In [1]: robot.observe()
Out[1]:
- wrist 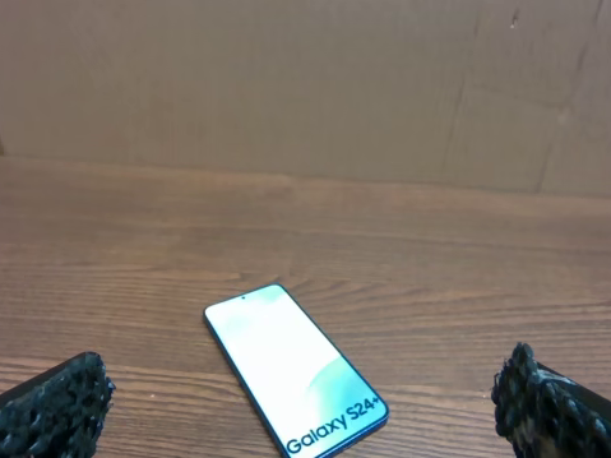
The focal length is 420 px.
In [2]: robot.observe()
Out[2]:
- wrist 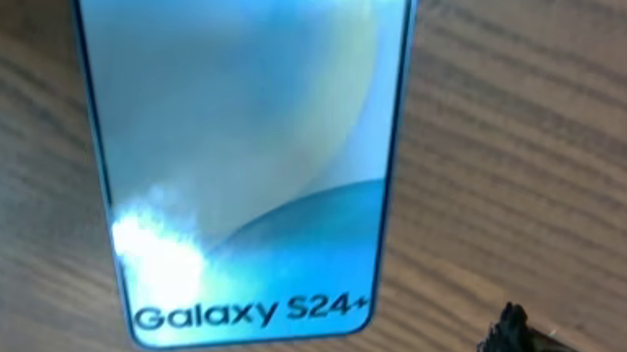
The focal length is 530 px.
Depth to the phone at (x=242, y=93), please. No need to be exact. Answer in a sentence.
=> I'd say 123 millimetres.
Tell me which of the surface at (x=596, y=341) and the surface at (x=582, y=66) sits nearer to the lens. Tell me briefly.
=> The surface at (x=582, y=66).
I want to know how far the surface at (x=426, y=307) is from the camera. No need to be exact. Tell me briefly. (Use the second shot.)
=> Estimated at 185 millimetres.
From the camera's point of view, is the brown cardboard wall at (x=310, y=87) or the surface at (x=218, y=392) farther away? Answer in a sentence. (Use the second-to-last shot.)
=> That would be the brown cardboard wall at (x=310, y=87).
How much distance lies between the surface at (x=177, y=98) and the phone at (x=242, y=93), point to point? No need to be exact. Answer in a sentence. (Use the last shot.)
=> That's roughly 15 millimetres.
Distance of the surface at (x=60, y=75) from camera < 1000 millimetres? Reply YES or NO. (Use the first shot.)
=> YES
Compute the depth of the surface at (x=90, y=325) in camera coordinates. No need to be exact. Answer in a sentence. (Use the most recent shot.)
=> The depth is 161 millimetres.
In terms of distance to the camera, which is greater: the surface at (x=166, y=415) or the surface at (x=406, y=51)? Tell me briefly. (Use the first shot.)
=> the surface at (x=406, y=51)
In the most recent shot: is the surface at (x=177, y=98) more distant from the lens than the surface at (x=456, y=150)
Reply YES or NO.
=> NO
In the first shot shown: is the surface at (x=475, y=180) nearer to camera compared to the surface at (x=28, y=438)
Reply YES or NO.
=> NO
